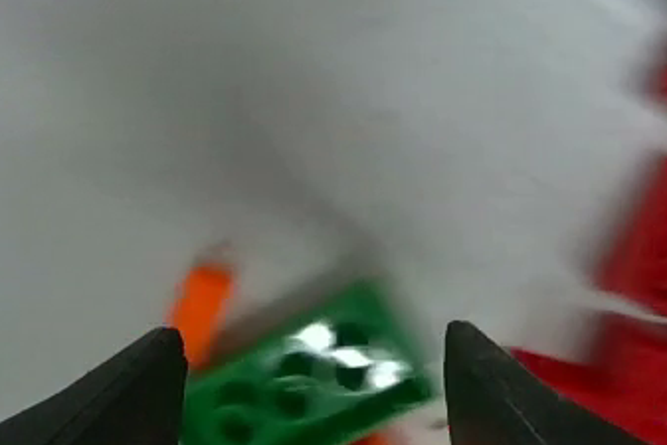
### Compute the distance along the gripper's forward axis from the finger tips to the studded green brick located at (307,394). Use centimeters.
1

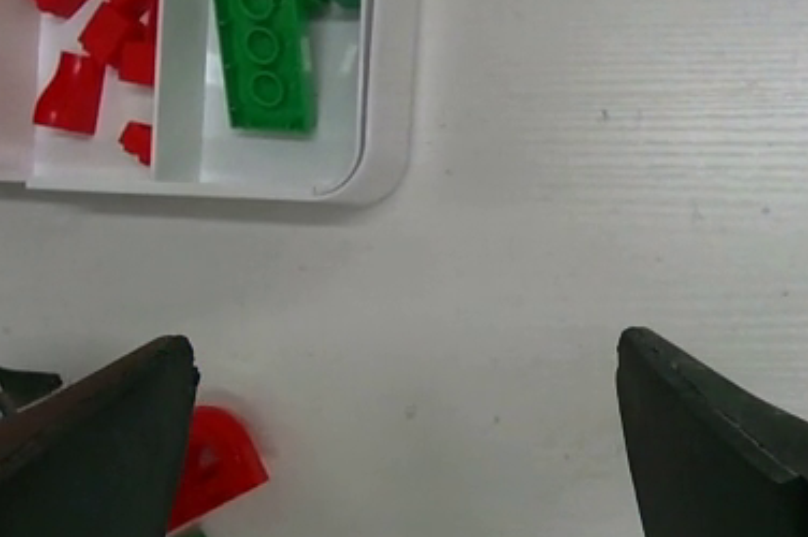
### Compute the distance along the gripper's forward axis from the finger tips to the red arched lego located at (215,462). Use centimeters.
6

